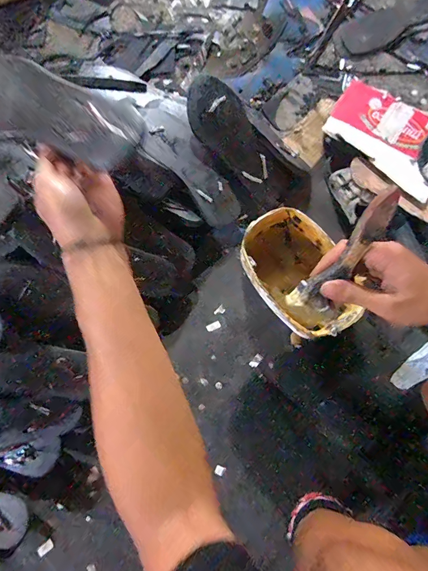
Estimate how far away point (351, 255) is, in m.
0.319
